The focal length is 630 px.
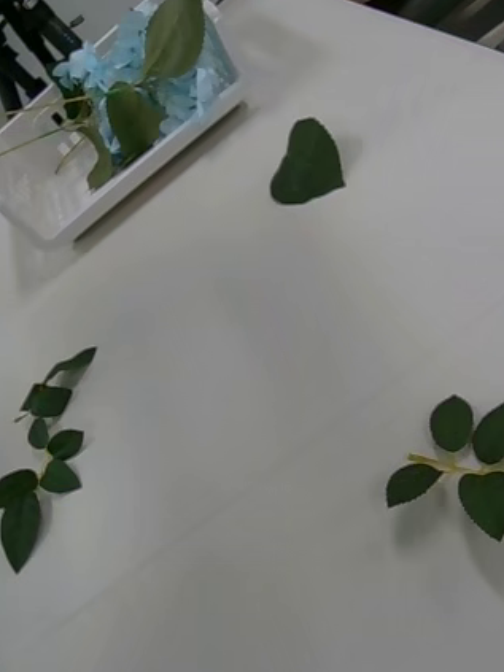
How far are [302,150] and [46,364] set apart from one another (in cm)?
37.7

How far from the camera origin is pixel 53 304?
809 millimetres

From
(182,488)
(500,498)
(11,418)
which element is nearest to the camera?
(500,498)

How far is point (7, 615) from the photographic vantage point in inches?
20.67

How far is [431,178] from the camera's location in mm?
570

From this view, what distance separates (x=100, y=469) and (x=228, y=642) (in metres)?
0.22

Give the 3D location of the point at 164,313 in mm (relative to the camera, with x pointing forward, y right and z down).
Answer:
(663, -93, -23)

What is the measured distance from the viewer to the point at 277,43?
89.9 cm

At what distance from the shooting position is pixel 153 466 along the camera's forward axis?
0.54m

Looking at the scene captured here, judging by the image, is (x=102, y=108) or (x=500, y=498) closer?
(x=500, y=498)

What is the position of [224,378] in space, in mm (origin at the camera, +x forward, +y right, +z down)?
(558, -25, 39)

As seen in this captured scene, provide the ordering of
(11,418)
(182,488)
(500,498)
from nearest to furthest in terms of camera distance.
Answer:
(500,498) → (182,488) → (11,418)

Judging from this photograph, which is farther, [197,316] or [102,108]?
[102,108]

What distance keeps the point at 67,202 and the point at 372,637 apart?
2.546 feet

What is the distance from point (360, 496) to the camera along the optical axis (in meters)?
0.42

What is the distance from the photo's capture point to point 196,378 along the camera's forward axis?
0.58 m

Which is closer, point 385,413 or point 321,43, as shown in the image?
point 385,413

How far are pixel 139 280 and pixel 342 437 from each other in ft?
1.19

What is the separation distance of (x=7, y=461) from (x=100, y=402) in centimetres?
13.2

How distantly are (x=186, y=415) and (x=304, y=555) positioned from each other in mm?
185

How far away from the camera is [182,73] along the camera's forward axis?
0.78 metres

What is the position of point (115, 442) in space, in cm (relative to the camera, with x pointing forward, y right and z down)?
(58.5, -13.0, 10.2)

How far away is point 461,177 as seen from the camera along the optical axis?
0.55 m
